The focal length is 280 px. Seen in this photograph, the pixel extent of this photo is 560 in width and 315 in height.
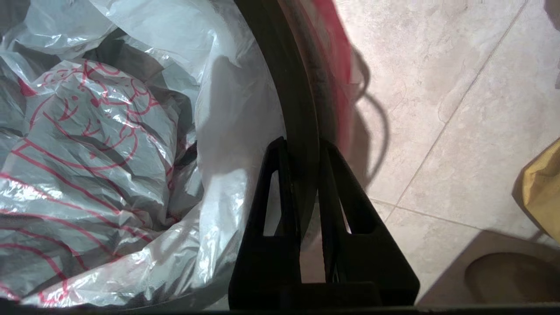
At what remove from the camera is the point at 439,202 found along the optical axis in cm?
47.8

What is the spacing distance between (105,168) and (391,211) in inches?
16.90

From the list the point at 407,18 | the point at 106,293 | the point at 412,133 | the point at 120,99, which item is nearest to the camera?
the point at 106,293

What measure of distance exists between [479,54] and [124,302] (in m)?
0.460

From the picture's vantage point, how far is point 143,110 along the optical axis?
23.9cm

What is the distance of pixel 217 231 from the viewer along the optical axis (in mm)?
165

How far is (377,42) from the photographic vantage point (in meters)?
0.357

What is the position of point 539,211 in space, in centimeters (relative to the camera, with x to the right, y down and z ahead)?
(38.4, 8.0, 41.8)

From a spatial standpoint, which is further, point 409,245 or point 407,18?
point 409,245

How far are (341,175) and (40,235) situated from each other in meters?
0.221

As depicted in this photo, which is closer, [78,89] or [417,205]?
[78,89]

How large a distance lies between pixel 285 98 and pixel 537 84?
17.66 inches

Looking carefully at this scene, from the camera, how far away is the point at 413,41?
35.6 cm

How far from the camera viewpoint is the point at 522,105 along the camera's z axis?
1.297 ft

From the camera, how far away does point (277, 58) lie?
9.6 centimetres

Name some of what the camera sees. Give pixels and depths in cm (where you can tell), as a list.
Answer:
- new bag (88,144): 22.1 cm
- grey hoop (302,114)

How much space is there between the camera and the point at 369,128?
41.5 cm

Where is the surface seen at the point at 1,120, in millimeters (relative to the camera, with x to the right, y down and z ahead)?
(-198, -26, 197)
